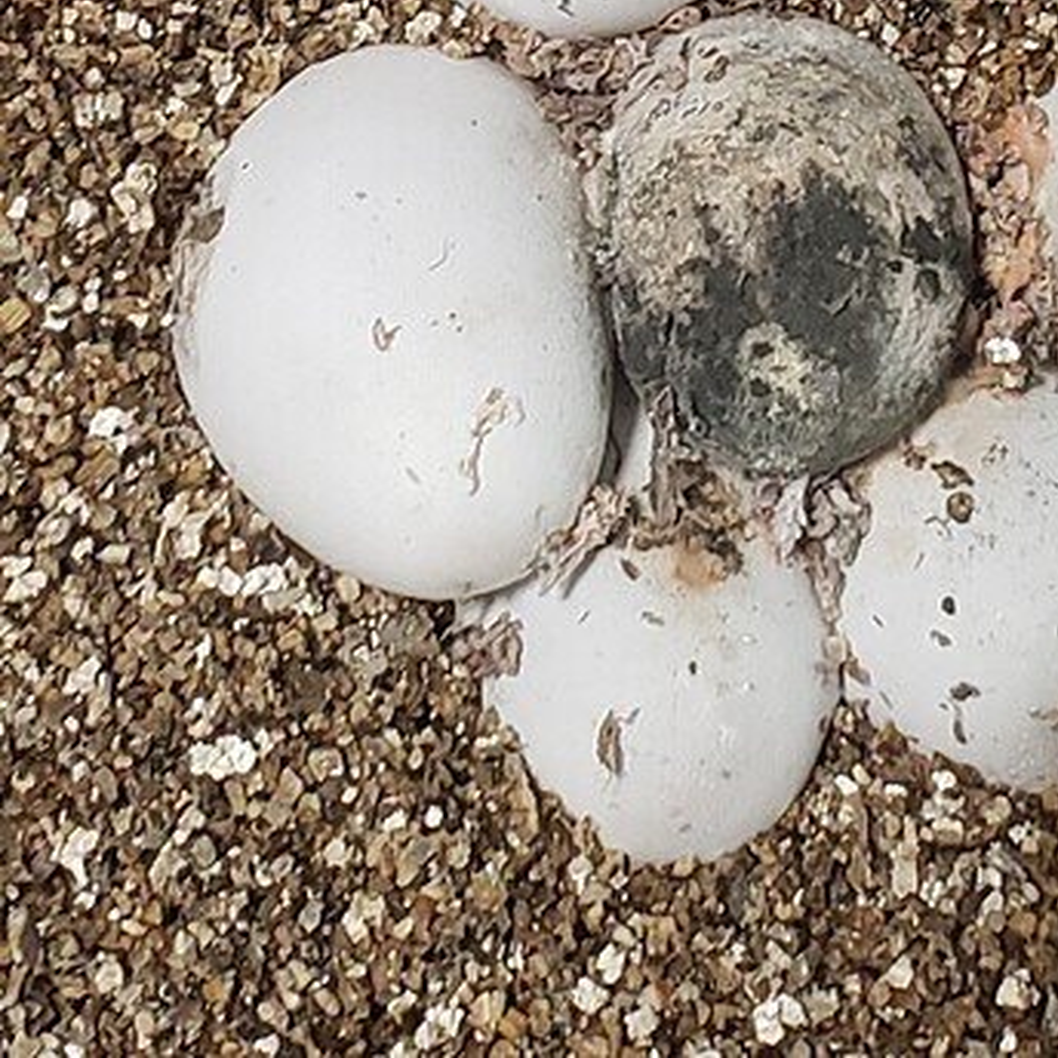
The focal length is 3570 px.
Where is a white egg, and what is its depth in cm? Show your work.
Pixel: (401, 321)
Edge pixels: (358, 56), (438, 598)
Size in the image = sqrt((438 - 358)**2 + (598 - 56)**2) = 548 px
Actual size ~ 3.9 cm
Depth = focal length * actual size / size in the image = 3570 * 3.9 / 548 = 25.4 cm
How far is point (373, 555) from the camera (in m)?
0.257
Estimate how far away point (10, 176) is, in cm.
28.9
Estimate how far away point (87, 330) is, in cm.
28.6
